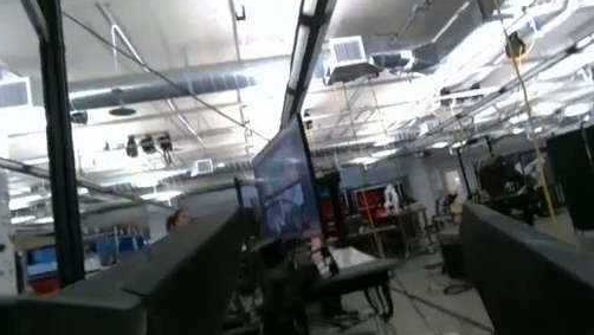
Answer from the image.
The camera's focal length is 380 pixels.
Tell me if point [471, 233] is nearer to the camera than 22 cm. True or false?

True

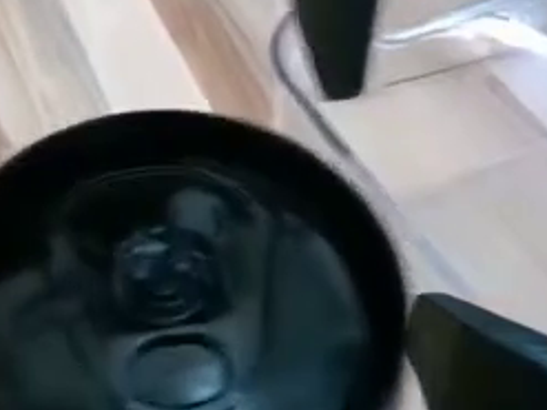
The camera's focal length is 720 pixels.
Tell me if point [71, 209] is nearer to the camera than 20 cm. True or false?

True

